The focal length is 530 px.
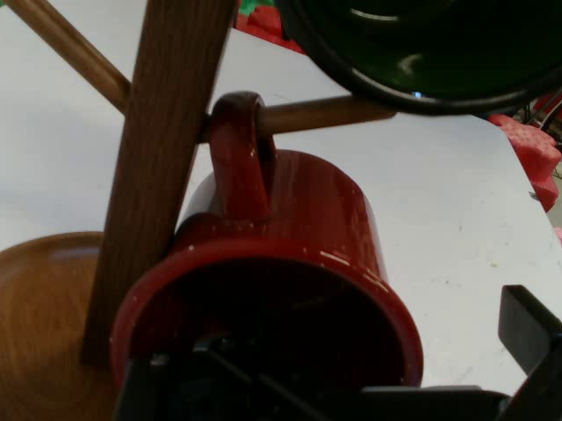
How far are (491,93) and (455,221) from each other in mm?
379

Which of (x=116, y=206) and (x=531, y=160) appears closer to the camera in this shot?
(x=116, y=206)

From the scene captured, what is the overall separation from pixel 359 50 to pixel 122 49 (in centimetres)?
48.3

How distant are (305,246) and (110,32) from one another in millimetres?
519

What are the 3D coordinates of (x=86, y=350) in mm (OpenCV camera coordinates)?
(-85, 61, 234)

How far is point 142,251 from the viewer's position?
0.20 meters

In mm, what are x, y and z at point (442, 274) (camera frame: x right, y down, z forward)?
(124, 49, 411)

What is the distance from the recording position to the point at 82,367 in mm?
237

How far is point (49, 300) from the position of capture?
0.26m

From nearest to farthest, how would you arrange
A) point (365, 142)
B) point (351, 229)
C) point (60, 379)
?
1. point (351, 229)
2. point (60, 379)
3. point (365, 142)

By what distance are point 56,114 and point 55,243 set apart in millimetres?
183

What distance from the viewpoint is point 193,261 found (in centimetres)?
15.8

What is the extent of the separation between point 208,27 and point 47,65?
39.2cm

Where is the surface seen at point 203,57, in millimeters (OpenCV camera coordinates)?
(-22, -44, 154)

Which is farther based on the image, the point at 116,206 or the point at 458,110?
the point at 116,206

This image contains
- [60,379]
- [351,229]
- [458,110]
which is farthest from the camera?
[60,379]

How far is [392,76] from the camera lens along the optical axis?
0.423 ft

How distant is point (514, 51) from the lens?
0.444ft

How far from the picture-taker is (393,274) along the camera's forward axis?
392mm

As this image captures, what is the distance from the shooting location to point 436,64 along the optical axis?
0.14 meters

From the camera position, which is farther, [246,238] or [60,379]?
[60,379]

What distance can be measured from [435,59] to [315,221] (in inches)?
2.36

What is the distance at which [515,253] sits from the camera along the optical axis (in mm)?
472
